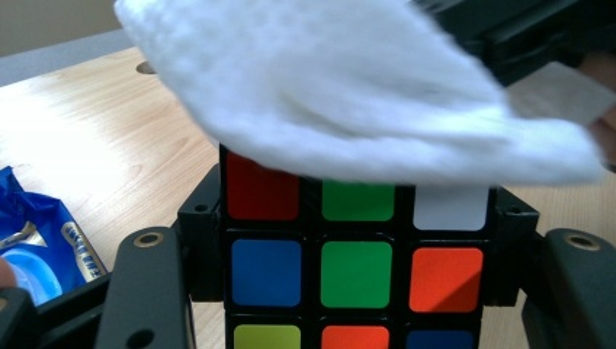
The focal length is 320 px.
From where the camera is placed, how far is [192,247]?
0.243 ft

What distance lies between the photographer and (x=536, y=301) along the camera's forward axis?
0.226ft

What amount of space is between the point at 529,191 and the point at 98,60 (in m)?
0.528

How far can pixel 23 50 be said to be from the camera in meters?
1.214

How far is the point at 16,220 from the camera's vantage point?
194 mm

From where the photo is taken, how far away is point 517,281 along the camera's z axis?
0.075 meters

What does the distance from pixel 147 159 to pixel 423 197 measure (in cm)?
26.6

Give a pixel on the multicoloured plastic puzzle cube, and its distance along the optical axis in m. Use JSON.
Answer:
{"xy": [355, 274], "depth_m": 0.072}

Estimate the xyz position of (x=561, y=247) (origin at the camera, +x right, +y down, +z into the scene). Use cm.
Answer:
(5.2, 1.5, 6.5)

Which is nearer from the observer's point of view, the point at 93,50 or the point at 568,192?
the point at 568,192

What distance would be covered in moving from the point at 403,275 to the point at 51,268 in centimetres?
19.3

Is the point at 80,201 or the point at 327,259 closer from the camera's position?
the point at 327,259

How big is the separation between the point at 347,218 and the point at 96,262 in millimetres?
149

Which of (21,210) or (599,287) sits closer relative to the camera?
(599,287)

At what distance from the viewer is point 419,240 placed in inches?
2.78

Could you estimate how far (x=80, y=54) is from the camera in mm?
1828

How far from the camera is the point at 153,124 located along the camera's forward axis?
1.040 ft

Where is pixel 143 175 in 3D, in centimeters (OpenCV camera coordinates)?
(-13.7, 0.1, 26.1)
